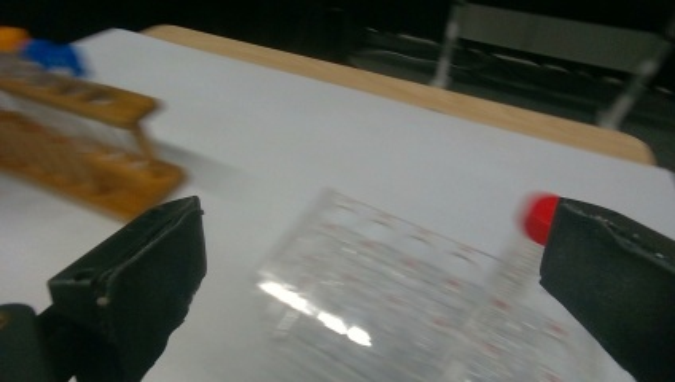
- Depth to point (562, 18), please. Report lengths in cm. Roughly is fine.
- approx. 137cm
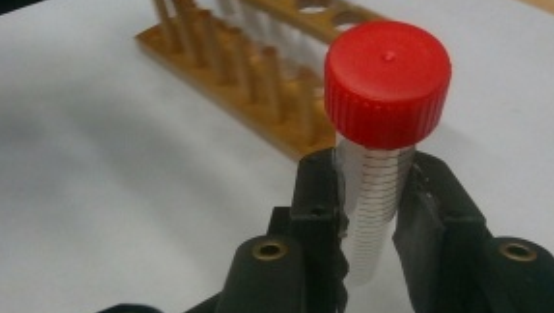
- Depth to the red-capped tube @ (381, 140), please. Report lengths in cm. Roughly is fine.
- approx. 6cm
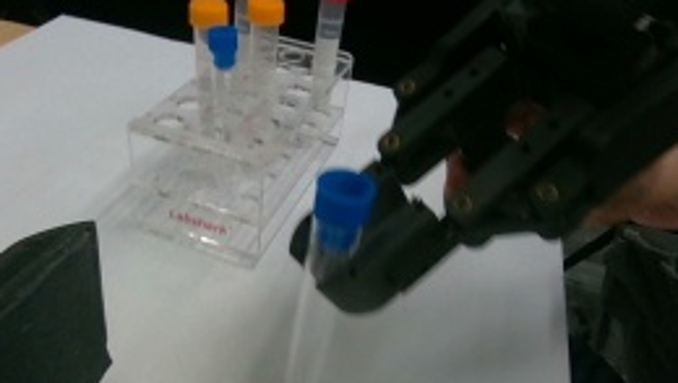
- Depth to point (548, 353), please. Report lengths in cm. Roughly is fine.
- approx. 30cm
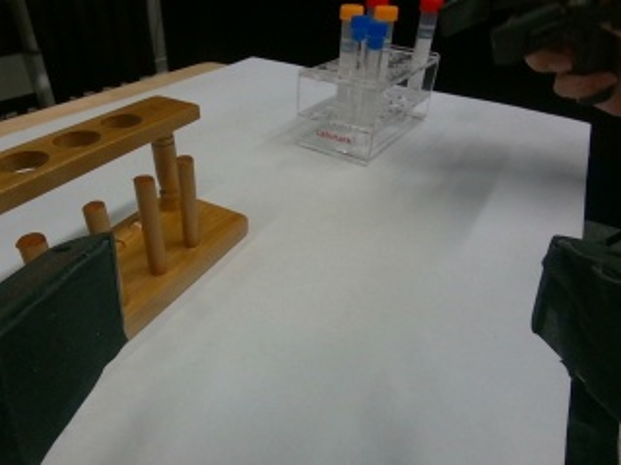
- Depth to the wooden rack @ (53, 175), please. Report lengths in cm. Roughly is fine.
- approx. 18cm
